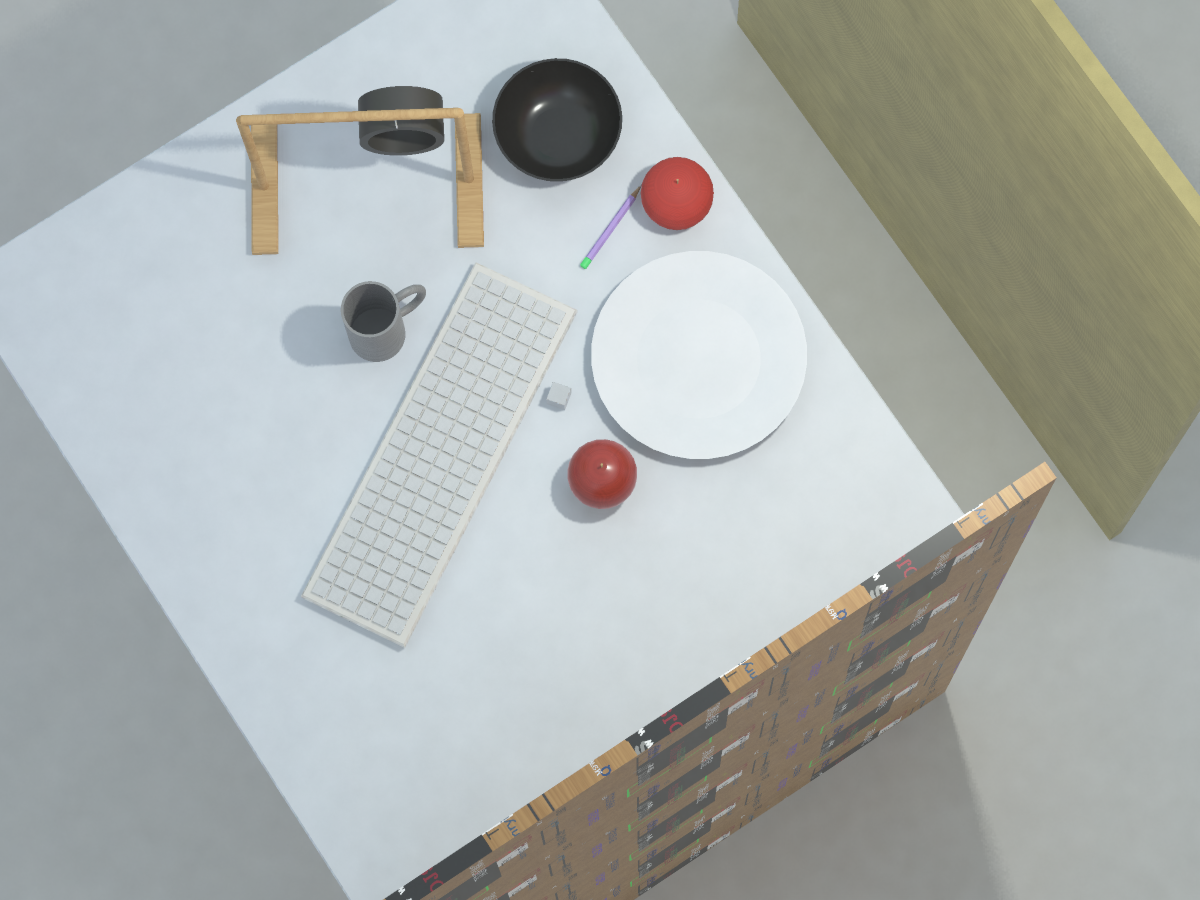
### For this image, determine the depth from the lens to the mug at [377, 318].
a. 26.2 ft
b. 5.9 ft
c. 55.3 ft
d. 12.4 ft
d

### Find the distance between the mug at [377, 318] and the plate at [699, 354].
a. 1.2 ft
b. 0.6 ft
a

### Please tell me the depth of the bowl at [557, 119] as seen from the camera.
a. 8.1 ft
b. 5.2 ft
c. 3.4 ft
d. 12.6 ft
d

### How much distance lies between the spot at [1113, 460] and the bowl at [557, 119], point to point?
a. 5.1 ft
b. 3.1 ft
b

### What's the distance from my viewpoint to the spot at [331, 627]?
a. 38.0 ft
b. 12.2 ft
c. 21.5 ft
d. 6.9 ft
b

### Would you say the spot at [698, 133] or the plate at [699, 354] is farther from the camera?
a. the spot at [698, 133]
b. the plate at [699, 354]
a

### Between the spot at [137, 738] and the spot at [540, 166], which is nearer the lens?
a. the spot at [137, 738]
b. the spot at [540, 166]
b

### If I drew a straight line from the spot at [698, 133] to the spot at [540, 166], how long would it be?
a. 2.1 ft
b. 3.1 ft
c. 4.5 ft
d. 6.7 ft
b

